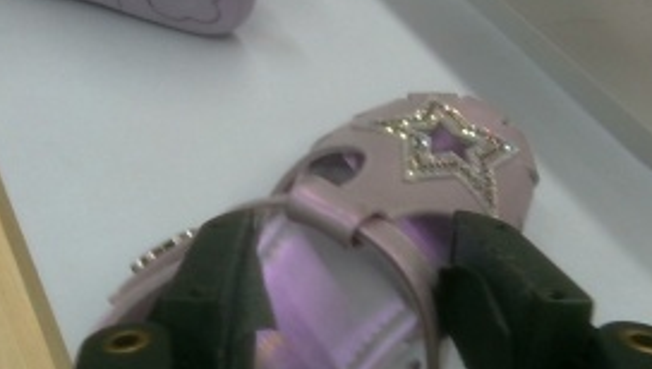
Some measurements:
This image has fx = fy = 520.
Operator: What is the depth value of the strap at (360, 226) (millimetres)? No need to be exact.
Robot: 101 mm
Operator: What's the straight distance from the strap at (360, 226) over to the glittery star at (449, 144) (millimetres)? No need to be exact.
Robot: 58 mm
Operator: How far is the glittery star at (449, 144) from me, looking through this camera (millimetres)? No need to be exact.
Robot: 148 mm
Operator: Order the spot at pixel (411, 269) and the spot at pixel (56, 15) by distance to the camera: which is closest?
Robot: The spot at pixel (411, 269)
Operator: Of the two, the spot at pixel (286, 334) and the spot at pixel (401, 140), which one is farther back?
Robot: The spot at pixel (401, 140)
